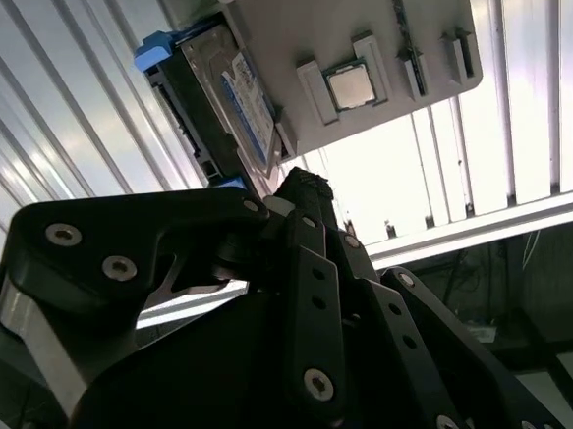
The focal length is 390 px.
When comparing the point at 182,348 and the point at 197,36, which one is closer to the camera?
the point at 182,348

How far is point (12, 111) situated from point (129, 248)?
36.4cm

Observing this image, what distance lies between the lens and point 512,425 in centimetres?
8.0

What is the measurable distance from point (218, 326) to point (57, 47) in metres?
0.34

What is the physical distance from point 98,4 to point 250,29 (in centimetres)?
12.3

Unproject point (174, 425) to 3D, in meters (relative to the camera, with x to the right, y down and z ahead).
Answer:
(-0.017, 0.031, 0.057)

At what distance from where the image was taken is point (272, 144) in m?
0.28

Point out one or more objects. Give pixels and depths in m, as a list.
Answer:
- disk [225, 88]: 0.213 m
- processor chip [350, 84]: 0.314 m

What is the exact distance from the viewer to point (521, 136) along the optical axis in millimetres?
351

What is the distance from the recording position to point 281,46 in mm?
308

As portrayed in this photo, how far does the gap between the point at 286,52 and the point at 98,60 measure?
16.0 cm

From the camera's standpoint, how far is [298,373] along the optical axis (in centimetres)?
6.6

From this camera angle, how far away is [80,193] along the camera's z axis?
0.40m

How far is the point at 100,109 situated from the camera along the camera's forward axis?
13.71 inches

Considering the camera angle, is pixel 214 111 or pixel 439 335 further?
pixel 214 111

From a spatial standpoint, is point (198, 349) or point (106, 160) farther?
point (106, 160)

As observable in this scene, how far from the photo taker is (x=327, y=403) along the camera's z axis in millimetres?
64

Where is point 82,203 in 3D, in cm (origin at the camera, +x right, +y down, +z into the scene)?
(-4.5, -0.2, 8.4)
